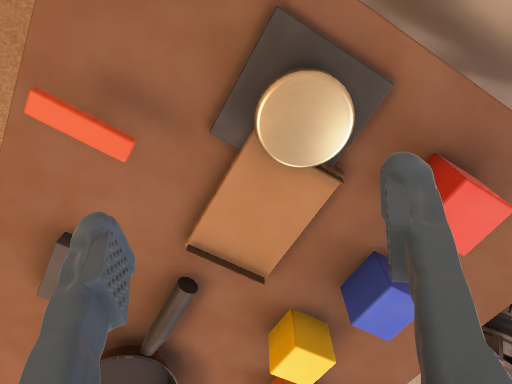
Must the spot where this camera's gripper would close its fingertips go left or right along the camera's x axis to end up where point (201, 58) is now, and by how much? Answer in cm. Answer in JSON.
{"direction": "left", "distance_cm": 3.6}

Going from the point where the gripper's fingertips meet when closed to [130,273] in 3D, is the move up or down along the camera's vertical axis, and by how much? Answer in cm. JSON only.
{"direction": "down", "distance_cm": 2.4}

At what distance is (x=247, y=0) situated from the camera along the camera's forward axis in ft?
0.74

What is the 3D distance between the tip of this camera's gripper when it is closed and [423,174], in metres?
0.06

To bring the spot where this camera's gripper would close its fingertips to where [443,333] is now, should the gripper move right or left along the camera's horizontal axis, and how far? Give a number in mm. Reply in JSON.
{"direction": "right", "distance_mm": 38}

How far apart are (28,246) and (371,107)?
329 millimetres

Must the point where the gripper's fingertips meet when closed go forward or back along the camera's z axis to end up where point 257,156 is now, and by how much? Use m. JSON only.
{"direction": "forward", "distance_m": 0.130}

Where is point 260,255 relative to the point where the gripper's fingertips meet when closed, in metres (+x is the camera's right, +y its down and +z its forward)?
(0.007, 0.050, 0.176)

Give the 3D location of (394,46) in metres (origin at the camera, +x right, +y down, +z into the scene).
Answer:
(0.097, -0.102, 0.238)

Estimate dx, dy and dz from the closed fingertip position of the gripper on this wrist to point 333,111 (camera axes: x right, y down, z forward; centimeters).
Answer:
(5.2, -6.0, 8.1)

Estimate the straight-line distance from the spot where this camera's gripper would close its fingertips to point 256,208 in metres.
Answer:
0.15

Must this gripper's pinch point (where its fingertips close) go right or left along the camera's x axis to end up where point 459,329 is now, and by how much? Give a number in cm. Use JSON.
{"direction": "right", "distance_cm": 4.1}

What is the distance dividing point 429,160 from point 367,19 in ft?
0.40

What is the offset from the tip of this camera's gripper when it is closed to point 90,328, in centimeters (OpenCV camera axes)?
(-4.4, 3.0, -4.0)

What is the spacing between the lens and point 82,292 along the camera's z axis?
0.328 ft

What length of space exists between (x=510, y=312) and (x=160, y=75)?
3.608 feet

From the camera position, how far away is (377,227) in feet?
1.02

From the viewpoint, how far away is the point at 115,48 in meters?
0.24

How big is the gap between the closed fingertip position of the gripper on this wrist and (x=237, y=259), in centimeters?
18.7

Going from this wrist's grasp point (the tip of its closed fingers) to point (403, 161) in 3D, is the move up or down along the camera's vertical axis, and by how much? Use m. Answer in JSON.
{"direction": "up", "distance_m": 0.018}
